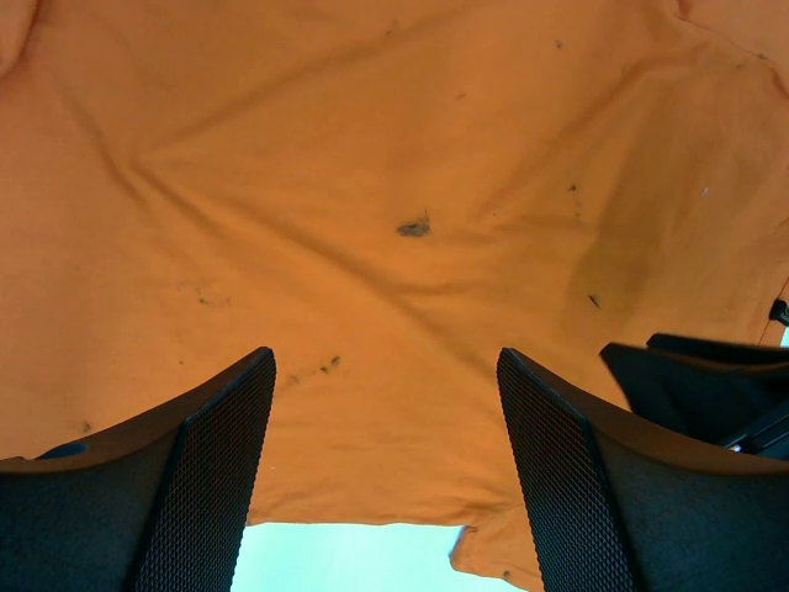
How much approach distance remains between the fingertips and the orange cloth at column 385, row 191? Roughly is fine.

15 cm

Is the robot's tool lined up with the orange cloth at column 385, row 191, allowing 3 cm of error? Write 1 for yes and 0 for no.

0

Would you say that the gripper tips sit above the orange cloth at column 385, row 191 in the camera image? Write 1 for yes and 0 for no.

0

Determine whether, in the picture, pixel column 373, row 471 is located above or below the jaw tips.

below

